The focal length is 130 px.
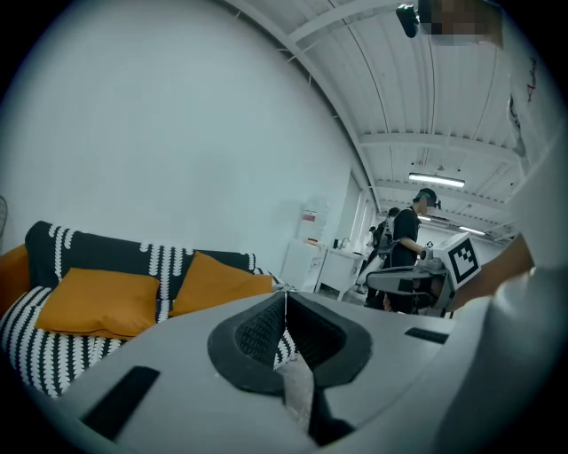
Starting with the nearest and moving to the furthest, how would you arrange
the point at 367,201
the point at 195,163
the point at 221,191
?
1. the point at 195,163
2. the point at 221,191
3. the point at 367,201

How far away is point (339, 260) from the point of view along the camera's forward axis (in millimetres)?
2052

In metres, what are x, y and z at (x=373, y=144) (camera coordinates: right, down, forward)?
(1.603, -1.495, 1.999)

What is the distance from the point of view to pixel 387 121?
150.8cm

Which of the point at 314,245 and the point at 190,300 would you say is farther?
the point at 314,245

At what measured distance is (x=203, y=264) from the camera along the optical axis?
2.287 ft

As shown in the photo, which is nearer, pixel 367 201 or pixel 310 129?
pixel 310 129

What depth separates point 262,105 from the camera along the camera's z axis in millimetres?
909

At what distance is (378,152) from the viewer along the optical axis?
2.37 metres

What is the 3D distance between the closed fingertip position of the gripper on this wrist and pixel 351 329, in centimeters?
6.4

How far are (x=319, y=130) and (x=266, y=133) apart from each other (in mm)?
936

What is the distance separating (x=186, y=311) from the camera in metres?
0.47

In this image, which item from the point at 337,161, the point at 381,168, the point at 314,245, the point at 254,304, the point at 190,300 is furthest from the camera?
the point at 381,168

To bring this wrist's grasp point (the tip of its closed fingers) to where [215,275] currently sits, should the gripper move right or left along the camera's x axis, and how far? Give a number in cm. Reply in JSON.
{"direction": "left", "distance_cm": 41.4}

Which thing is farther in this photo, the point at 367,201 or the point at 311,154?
the point at 367,201

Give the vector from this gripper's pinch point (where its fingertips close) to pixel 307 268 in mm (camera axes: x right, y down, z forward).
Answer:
(188, 348, 1098)

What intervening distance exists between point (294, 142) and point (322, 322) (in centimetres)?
149.6

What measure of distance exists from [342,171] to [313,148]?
944 millimetres

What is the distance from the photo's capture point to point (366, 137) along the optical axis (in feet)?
6.64

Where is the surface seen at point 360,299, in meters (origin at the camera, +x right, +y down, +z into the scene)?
(1.442, 1.439, 2.210)

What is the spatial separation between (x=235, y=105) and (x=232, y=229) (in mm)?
952

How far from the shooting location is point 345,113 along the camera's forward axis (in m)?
1.57

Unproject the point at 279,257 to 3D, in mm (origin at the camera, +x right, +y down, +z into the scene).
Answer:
(-77, 337, 1371)

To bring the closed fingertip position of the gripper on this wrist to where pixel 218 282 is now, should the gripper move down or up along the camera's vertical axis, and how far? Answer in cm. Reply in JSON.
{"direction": "down", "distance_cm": 26.2}

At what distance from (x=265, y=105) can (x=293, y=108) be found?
383mm

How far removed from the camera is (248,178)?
38.79 inches

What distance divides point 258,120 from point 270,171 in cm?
45.2
